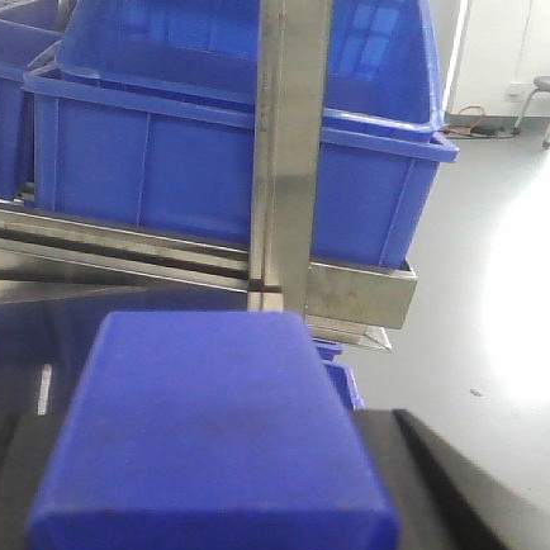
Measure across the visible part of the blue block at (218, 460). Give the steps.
Real size: about 3.8 cm
Edges: (52, 460), (369, 460)
Size in the image = 369 - 52 = 317 px
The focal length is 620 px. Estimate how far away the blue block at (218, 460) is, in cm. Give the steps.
Distance from the camera = focal length * real size / size in the image = 620 * 3.8 / 317 = 7.4 cm
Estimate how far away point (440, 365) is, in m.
1.794
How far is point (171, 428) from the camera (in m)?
0.083
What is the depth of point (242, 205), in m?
0.713
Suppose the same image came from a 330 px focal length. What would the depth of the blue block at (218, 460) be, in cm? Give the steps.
Distance from the camera = focal length * real size / size in the image = 330 * 3.8 / 317 = 4.0 cm
